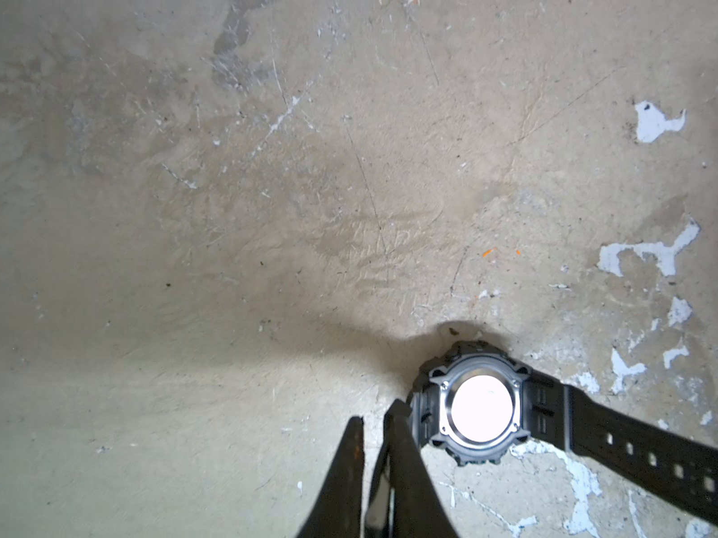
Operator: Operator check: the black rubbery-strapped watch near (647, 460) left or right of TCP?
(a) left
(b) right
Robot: b
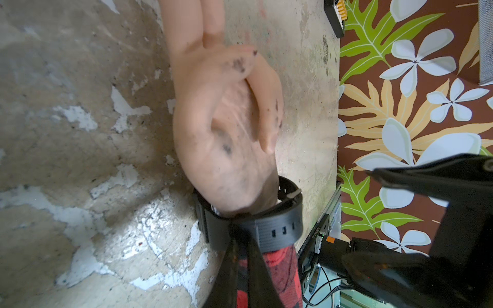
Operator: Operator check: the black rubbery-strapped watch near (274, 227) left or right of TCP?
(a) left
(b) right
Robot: b
